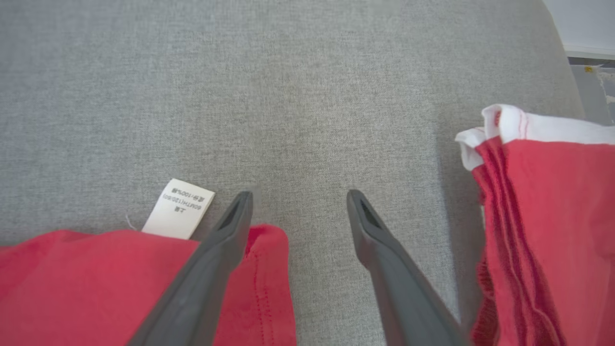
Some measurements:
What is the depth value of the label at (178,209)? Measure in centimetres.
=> Close to 13.1 cm.
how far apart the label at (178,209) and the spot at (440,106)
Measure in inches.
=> Best guess: 7.1 in.
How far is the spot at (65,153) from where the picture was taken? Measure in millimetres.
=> Somewhere near 129 mm.
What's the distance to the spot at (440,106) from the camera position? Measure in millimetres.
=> The depth is 163 mm.
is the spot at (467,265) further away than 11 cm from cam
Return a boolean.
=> true
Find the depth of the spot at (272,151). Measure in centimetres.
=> I'd estimate 14.2 cm.
